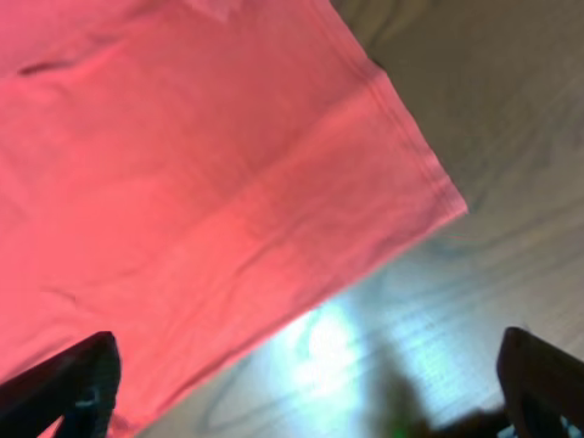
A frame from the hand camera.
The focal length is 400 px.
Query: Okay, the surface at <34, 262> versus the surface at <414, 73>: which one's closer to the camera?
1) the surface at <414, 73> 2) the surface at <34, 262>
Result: 1)
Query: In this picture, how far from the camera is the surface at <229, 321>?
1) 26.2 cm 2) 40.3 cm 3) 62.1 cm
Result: 2)
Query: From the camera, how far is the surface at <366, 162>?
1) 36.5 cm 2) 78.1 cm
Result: 1)
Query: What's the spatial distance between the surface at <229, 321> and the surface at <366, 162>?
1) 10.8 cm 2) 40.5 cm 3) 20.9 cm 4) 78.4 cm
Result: 3)
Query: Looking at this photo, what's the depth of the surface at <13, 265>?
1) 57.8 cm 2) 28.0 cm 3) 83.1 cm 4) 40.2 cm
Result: 4)
